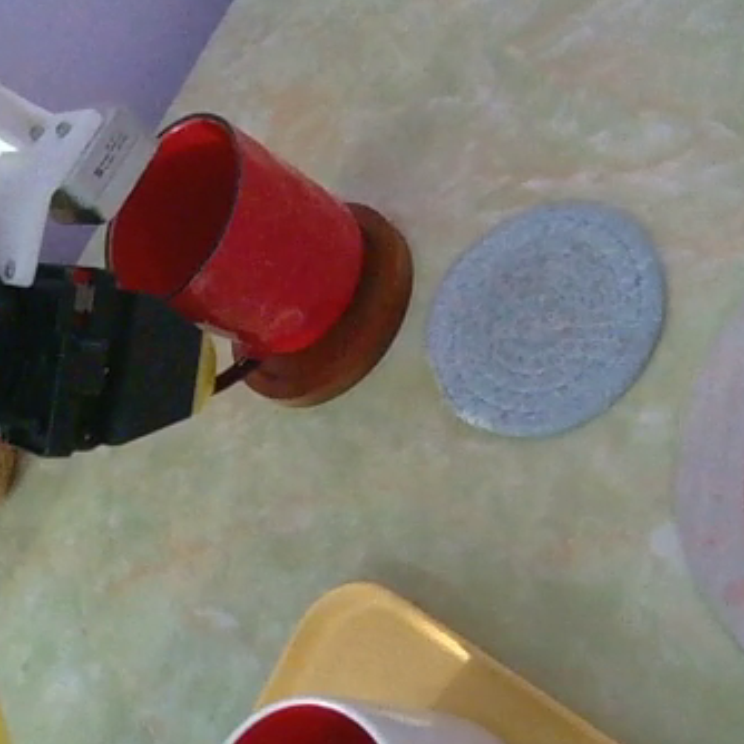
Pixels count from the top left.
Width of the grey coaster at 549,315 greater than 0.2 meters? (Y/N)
N

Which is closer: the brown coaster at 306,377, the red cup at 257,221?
red cup

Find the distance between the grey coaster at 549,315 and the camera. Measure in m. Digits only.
0.357

